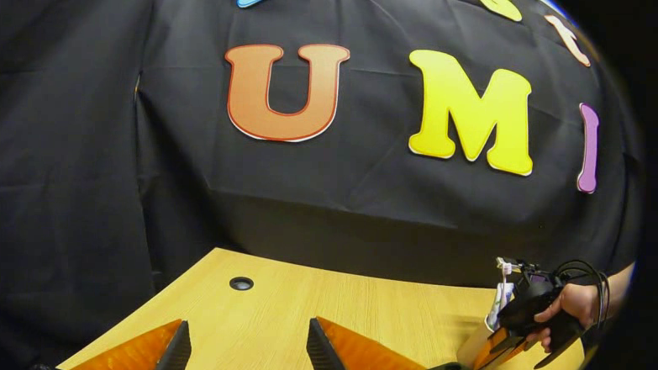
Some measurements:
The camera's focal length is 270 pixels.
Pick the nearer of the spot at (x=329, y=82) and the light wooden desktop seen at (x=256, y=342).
light wooden desktop seen at (x=256, y=342)
